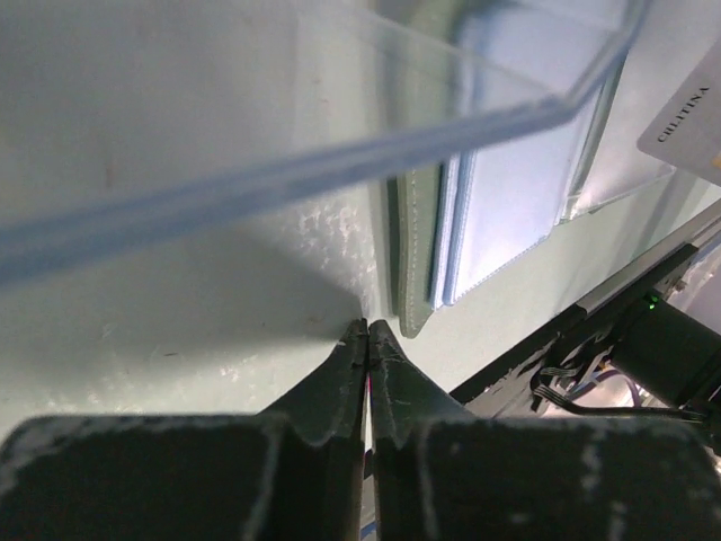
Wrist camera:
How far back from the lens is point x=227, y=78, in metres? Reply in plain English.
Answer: From where the picture was taken, point x=227, y=78 is about 0.082 m away.
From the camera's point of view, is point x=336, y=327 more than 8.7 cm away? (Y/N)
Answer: Y
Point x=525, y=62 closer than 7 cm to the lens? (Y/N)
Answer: N
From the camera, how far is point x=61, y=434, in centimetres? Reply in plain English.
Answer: Point x=61, y=434 has a depth from the camera of 3.4 cm.
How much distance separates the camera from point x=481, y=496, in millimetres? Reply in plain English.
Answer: In camera coordinates, point x=481, y=496 has a depth of 30 mm.
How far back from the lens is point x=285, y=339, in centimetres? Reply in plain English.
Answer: Point x=285, y=339 sits 13.1 cm from the camera.
